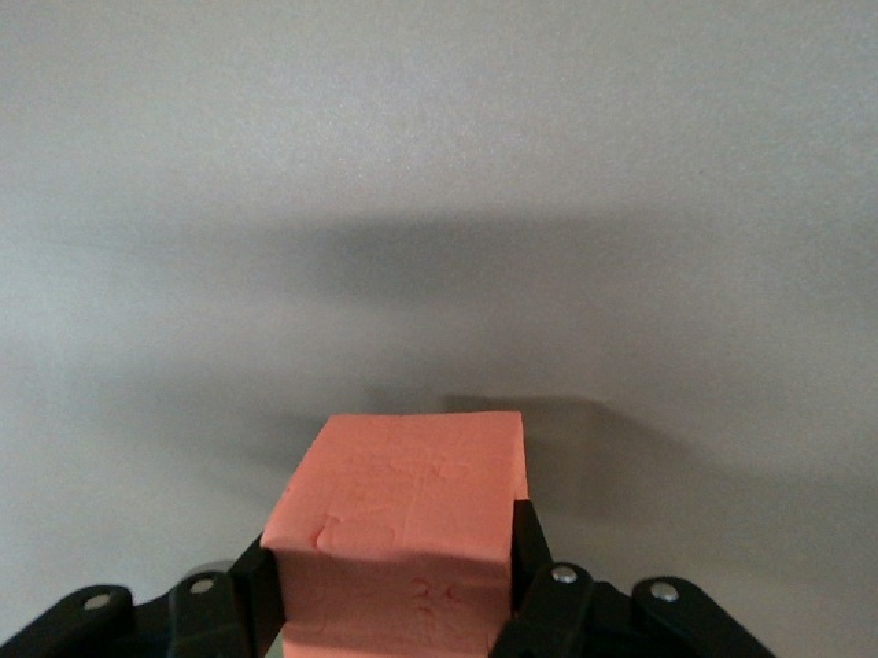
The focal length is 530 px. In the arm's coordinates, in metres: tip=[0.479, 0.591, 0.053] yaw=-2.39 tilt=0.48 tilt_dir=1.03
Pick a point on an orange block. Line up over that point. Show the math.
Orange block: pixel (405, 527)
Spot straight below the gripper: (407, 524)
Gap right in the picture ≈ 0.014 m
Gap up in the picture ≈ 0.020 m
Picture right, in the arm's axes = (cos(yaw), sin(yaw)) = (cos(-2.39), sin(-2.39)) = (-0.731, -0.683)
Picture up, in the arm's axes = (-sin(yaw), cos(yaw)) = (0.683, -0.731)
Move = gap right × picture right + gap up × picture up = 0.014 × (-0.731, -0.683) + 0.020 × (0.683, -0.731) = (0.003, -0.024) m
Target = tip + move = (0.479, 0.591) + (0.003, -0.024) = (0.482, 0.567) m
Distance to move = √(0.003² + (-0.024)²) = 0.024 m
Lined up to begin with (within 0.02 m)? 0.024 ≥ 0.02, so no
